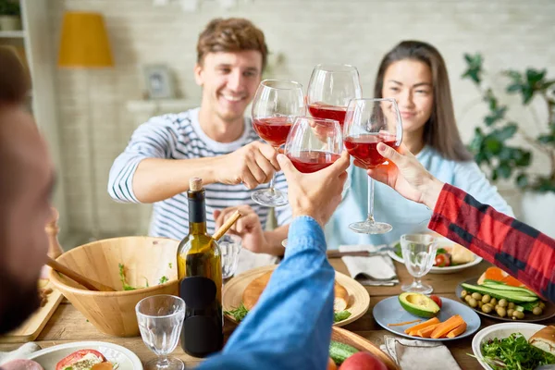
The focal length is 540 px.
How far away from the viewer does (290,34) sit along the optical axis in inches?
166

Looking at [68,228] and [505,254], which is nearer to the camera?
[505,254]

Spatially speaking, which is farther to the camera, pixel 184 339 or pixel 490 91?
pixel 490 91

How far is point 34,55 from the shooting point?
3959 mm

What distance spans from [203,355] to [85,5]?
3601 millimetres

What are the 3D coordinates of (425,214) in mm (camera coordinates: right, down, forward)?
(697, 137, 2518)

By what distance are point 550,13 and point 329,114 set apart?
3.68 m

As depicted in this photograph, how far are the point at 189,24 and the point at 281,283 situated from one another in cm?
370

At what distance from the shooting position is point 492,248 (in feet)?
4.34

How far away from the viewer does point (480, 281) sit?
1.63 metres

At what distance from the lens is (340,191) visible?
1161mm

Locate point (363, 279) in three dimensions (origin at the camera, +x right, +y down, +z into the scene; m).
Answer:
(0.27, 0.30, 1.67)

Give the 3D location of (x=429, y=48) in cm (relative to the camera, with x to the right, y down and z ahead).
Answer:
(70, -63, 246)

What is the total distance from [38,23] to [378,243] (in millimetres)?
3105

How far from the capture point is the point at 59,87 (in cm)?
429

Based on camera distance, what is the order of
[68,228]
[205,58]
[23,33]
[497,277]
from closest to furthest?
[497,277]
[205,58]
[23,33]
[68,228]

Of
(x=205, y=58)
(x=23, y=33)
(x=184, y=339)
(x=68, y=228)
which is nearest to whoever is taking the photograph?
(x=184, y=339)

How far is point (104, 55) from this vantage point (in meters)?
3.95

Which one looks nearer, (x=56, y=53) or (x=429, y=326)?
(x=429, y=326)

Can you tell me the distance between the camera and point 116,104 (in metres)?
4.31

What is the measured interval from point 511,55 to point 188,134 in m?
3.11

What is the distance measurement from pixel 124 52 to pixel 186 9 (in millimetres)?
592
